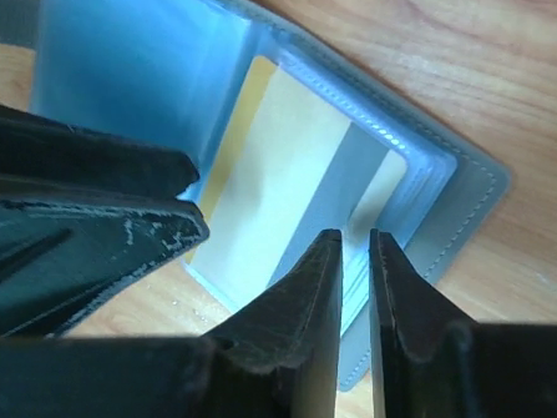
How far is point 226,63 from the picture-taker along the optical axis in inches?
6.24

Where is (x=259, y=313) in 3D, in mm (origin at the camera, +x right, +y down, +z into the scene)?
(-3, 17, 89)

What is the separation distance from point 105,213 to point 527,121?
111 mm

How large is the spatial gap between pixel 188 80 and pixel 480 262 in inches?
4.07

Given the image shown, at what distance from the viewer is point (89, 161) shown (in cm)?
16.8

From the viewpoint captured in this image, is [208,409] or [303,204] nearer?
[208,409]

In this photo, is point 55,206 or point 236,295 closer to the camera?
point 55,206

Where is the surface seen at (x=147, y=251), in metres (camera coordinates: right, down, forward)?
(-0.035, 0.011, 0.155)

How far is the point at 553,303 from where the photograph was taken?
0.467ft

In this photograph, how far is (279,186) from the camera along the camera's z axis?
0.526 feet

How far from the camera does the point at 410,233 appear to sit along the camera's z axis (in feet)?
0.479

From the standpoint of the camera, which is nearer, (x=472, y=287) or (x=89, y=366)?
(x=89, y=366)

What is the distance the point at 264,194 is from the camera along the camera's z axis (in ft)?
0.542

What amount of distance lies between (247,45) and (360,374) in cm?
11.6

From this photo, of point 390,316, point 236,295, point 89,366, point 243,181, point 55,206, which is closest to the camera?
point 89,366

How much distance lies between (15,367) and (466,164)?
12.5cm

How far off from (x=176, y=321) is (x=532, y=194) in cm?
16.1

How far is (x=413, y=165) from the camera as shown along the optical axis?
0.133 meters

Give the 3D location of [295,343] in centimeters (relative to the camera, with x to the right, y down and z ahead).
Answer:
(0.3, 1.9, 7.5)

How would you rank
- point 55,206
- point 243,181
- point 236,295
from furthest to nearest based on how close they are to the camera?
1. point 236,295
2. point 243,181
3. point 55,206

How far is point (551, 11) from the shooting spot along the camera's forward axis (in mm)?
116

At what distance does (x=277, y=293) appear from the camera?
0.099 m

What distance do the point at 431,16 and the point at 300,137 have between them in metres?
0.048
